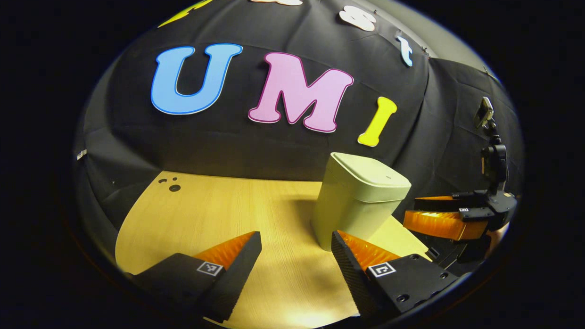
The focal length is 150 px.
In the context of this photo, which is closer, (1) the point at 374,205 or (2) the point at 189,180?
(1) the point at 374,205

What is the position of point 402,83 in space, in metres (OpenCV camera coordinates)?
(0.590, -0.502, 0.538)

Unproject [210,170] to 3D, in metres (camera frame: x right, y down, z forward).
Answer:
(-0.363, 0.030, 0.600)

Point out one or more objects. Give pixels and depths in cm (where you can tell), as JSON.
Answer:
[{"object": "wooden table", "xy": [205, 215], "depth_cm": 42.0}, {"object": "pale green bin", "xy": [356, 210], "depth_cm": 31.5}, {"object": "stand", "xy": [493, 158]}]

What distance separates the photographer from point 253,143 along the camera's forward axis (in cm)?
57.4

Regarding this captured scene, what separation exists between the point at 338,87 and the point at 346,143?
29.1 cm

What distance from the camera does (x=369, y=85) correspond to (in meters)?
0.521

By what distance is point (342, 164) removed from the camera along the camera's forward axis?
14.52 inches

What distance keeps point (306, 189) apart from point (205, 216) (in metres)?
0.480

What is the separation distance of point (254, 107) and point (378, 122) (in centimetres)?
57.6

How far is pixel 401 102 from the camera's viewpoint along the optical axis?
23.57 inches

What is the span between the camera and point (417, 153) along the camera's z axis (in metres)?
0.742

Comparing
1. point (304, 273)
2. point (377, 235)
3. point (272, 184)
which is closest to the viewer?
point (304, 273)

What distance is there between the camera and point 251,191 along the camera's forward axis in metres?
0.613

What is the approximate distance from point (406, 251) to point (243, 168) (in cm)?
80.1

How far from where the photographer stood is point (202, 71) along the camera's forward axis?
347 millimetres

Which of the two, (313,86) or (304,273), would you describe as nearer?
(304,273)

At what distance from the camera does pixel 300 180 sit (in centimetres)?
74.5
